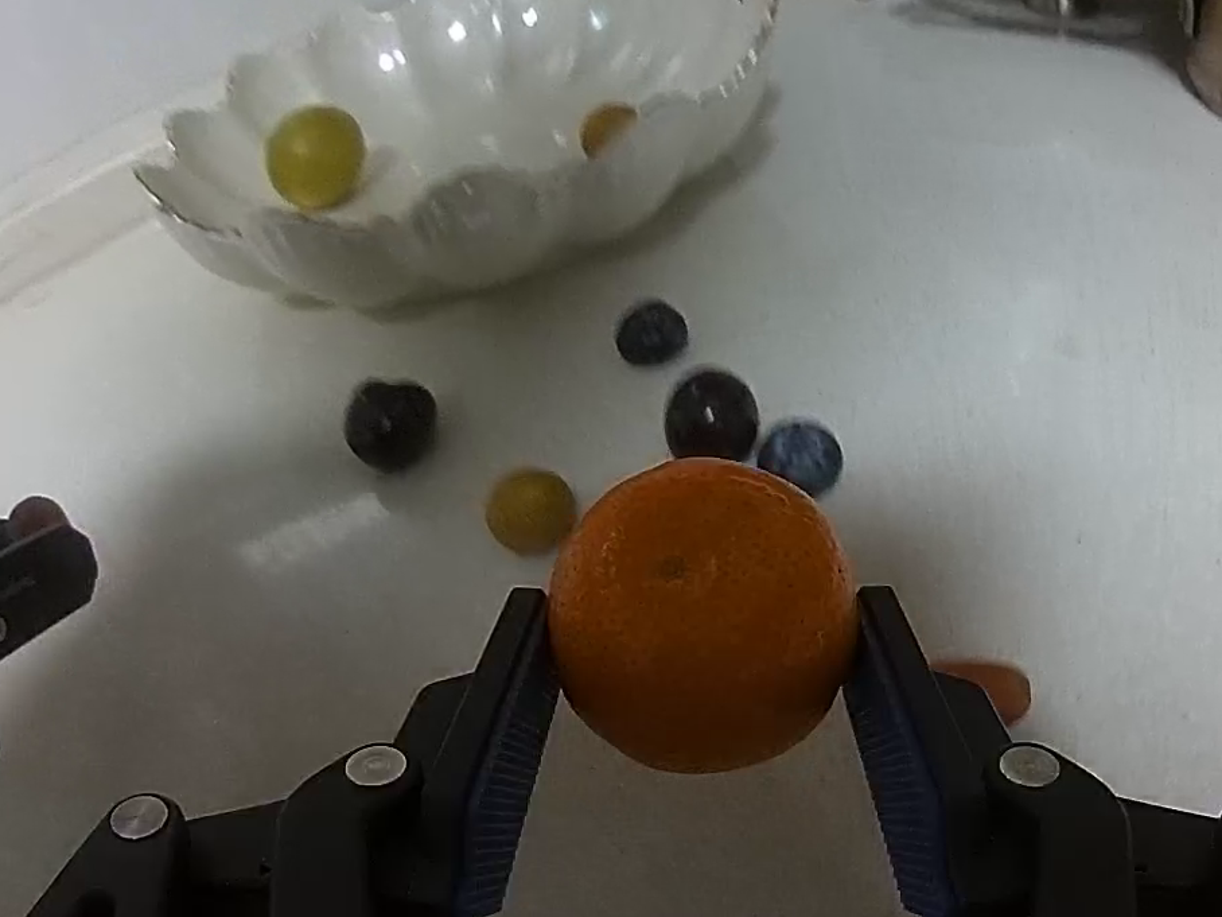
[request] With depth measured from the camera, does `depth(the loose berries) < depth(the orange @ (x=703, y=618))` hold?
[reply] No.
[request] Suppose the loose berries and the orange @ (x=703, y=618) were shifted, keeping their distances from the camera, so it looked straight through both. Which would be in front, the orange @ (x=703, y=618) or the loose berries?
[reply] The orange.
